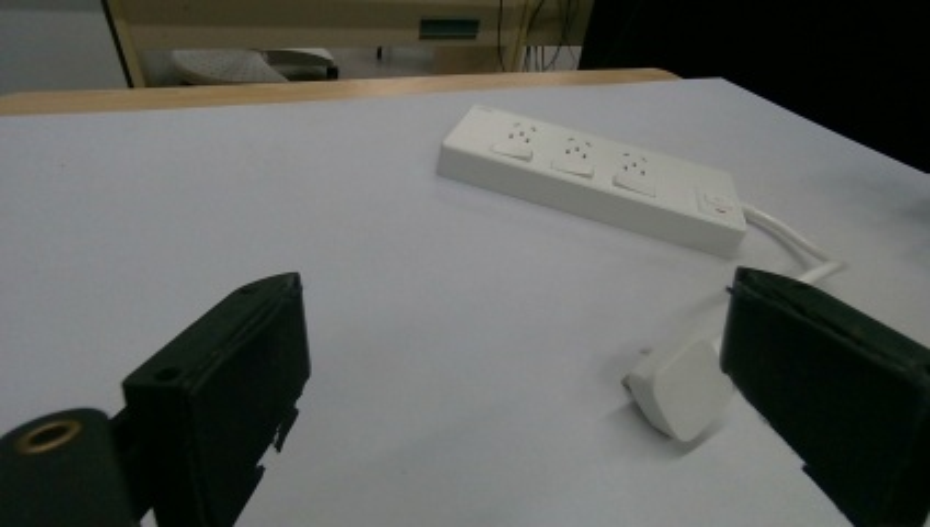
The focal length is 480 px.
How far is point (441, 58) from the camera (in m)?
2.13
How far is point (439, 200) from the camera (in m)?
0.32
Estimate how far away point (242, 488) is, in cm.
7.0
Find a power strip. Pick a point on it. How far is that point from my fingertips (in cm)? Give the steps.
Where the fingertips would meet: pixel (505, 295), depth ≈ 11.4 cm
Power strip: pixel (654, 194), depth ≈ 32.0 cm
Forward = object depth - fingertip depth = 32.0 - 11.4 = 20.6 cm
Right of the fingertips ≈ 11.8 cm
Down from the fingertips ≈ -5.4 cm
Total distance = sqrt(forward^2 + right^2 + down^2) = sqrt(20.6^2 + 11.8^2 + (-5.4)^2) = 24.3 cm
